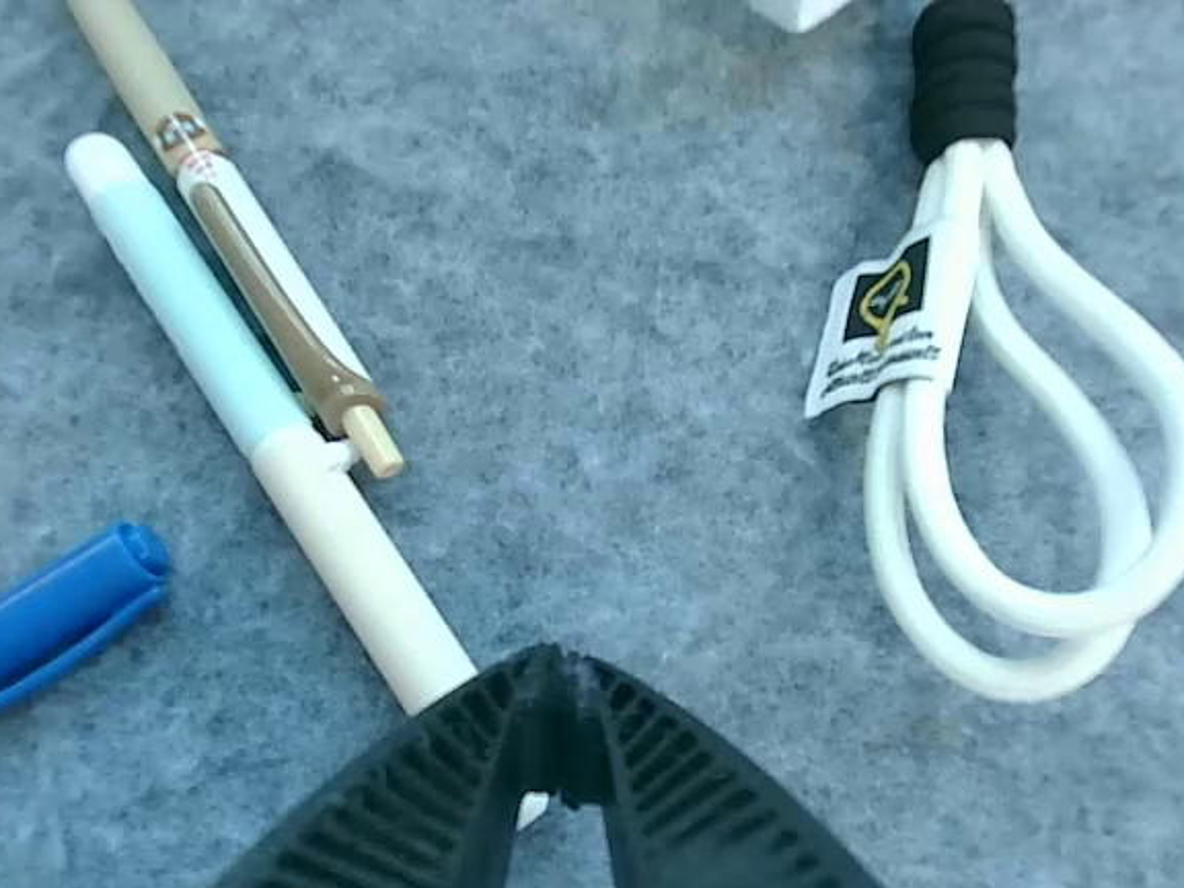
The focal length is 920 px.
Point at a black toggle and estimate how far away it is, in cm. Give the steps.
Location: (965, 70)
Opposite edges: (913, 84), (1014, 84)
Size in pixels = 1014 - 913 = 101 px
Real size ≈ 1.6 cm
Distance from the camera = focal length · real size / size in pixels = 920 · 1.6 / 101 = 14.6 cm
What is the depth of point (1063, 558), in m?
0.145
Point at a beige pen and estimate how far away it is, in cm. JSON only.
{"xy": [253, 247], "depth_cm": 15.0}
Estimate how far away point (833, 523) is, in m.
0.148
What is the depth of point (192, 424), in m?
0.156
